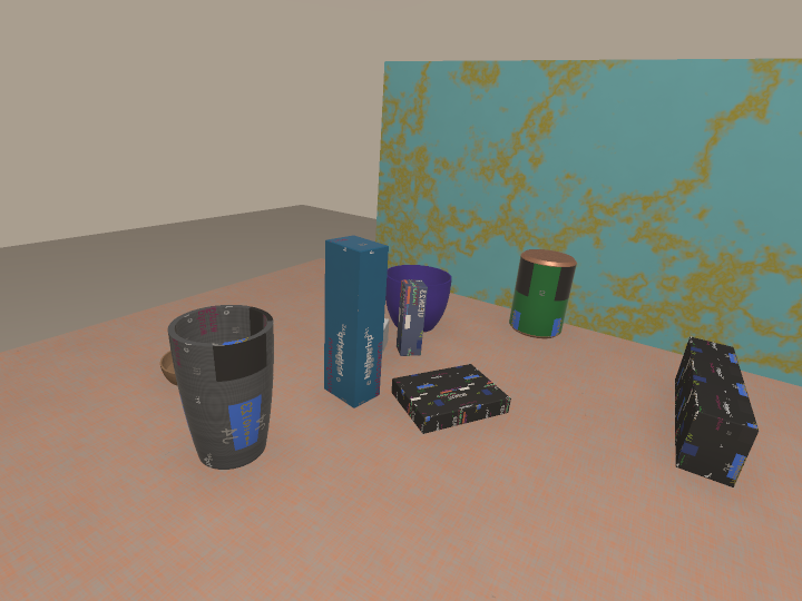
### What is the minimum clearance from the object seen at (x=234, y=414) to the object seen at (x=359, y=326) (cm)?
about 7.4 cm

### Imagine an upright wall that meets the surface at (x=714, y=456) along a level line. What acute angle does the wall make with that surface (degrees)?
about 0°

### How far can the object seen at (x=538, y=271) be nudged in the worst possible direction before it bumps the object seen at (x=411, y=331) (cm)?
about 15.6 cm

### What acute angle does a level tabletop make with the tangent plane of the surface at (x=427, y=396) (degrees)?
about 0°

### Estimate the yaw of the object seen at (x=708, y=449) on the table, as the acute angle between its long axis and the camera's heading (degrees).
about 29°

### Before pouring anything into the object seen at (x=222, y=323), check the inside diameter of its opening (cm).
about 6.4 cm

